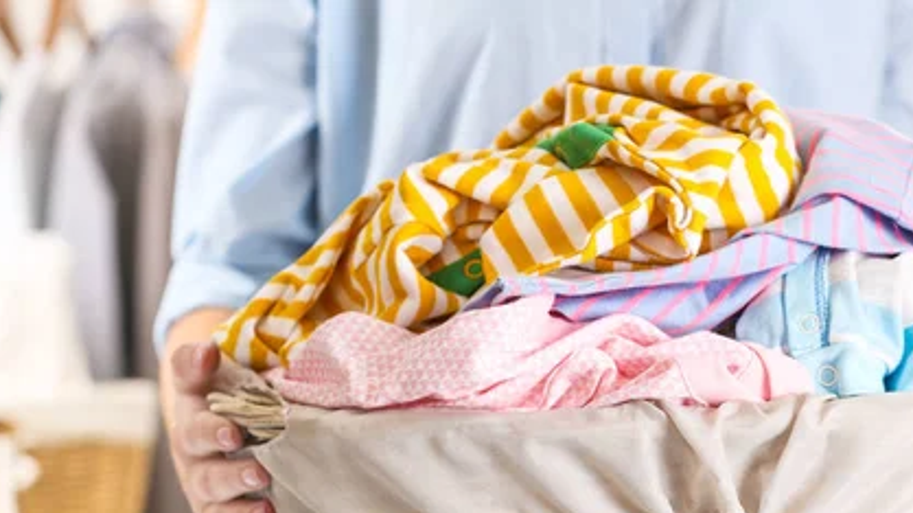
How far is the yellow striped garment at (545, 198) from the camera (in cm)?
151.6
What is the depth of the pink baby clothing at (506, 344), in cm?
139.9
